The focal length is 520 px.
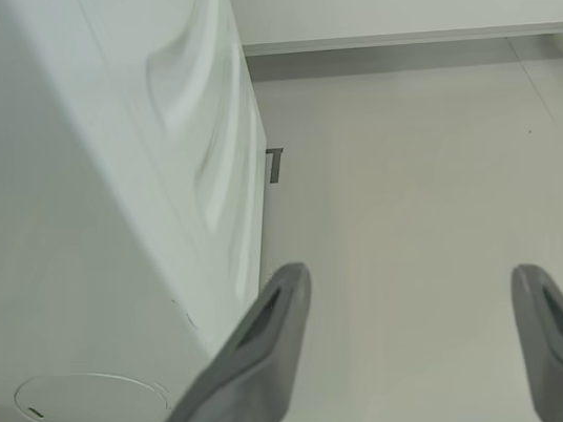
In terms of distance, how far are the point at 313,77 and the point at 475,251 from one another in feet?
1.593

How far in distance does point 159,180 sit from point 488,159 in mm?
497

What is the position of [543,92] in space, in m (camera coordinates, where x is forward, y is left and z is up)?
(0.766, -0.407, 0.190)

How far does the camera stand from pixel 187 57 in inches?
16.74

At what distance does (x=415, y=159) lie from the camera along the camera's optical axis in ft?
2.301

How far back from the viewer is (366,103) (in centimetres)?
82.8

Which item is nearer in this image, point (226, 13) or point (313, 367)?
point (313, 367)

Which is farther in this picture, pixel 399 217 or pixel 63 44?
pixel 399 217

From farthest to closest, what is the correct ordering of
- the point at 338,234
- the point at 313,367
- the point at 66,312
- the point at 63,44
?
the point at 338,234, the point at 313,367, the point at 66,312, the point at 63,44

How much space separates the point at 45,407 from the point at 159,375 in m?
0.094

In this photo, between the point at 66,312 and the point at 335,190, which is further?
the point at 335,190

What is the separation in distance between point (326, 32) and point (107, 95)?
0.607m

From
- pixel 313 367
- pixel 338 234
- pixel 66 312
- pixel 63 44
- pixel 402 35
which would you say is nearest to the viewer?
pixel 63 44

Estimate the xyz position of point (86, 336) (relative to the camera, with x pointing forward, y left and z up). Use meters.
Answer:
(0.347, 0.122, -0.081)

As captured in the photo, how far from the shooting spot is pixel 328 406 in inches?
17.70

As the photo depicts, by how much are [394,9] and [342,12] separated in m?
0.077

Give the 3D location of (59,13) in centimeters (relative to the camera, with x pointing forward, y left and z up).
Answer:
(24.4, 9.0, 8.1)

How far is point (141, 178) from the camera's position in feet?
0.968

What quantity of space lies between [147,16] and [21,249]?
0.160 m

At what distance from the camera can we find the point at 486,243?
1.829ft

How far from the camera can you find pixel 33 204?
0.907 ft

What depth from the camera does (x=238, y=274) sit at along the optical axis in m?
0.476

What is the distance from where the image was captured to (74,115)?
246mm
